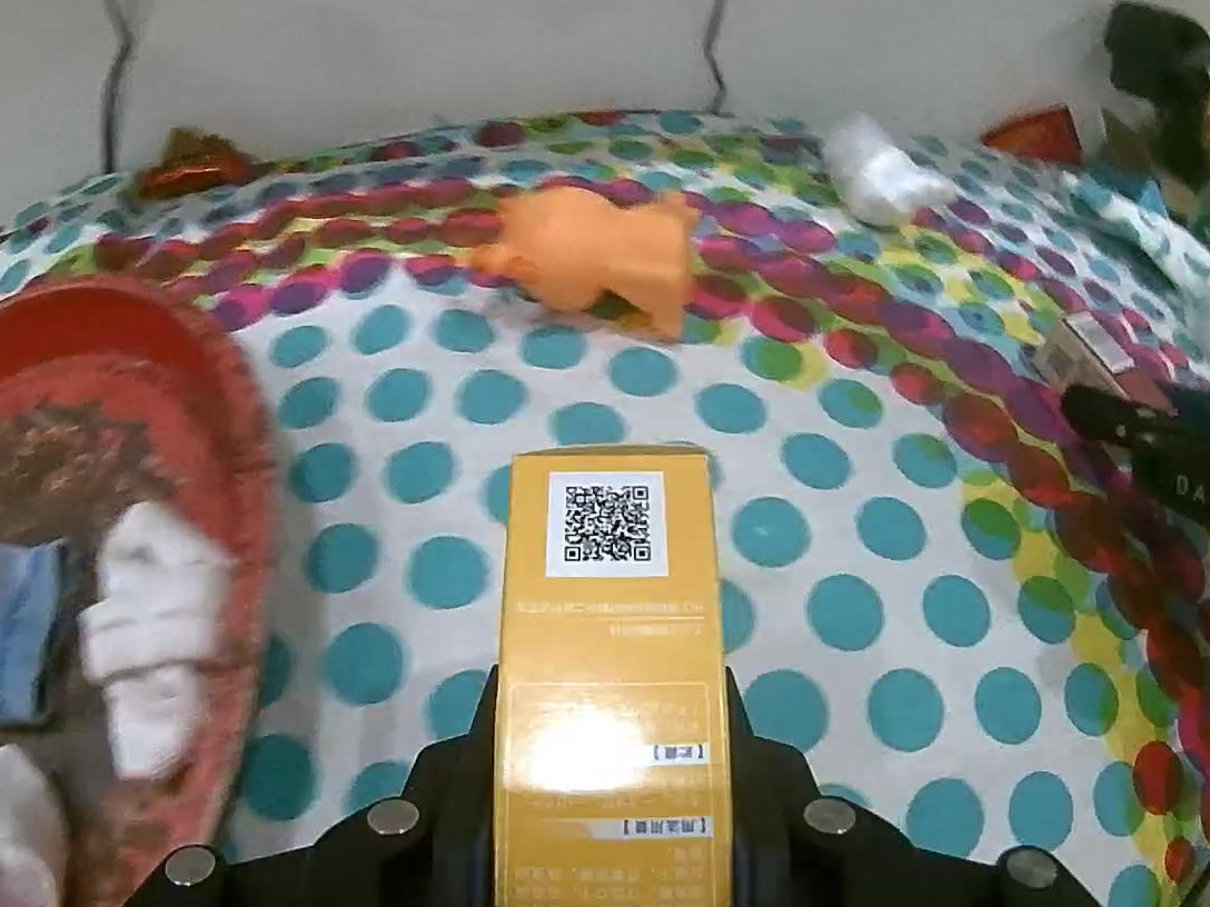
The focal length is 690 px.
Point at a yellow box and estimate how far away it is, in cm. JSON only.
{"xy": [612, 808], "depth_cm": 7.8}
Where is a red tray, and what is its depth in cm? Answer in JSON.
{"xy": [87, 397], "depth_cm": 22.8}
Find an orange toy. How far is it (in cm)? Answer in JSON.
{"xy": [568, 247], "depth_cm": 22.3}
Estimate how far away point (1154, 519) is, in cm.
21.0
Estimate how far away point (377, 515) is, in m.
0.203
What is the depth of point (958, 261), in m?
0.294
